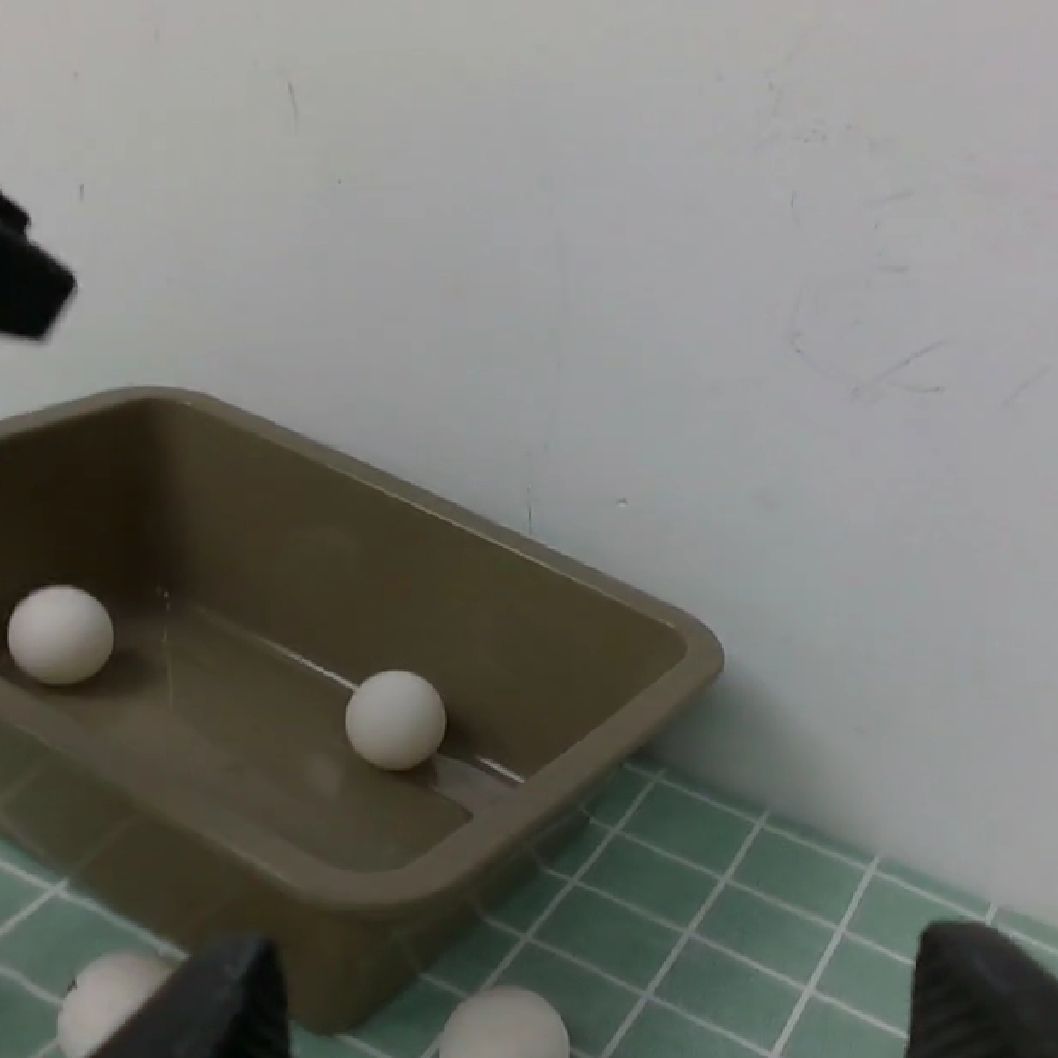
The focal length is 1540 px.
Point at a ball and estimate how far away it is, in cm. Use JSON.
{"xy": [500, 1046], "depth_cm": 40.5}
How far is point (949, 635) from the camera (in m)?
0.491
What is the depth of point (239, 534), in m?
0.550
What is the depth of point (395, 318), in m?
0.538
